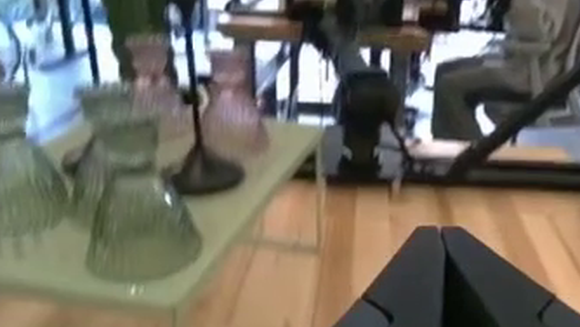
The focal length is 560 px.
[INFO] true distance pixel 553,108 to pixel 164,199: 58.5 centimeters
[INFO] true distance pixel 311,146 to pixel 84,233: 23.2 centimeters
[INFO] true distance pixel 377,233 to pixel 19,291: 42.8 centimeters
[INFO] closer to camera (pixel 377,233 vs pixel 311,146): Pixel 311,146
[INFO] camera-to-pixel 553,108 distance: 73.9 centimeters
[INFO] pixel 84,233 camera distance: 41.2 centimeters
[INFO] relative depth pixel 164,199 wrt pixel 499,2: -166.9 centimeters
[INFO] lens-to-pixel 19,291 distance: 36.3 centimeters
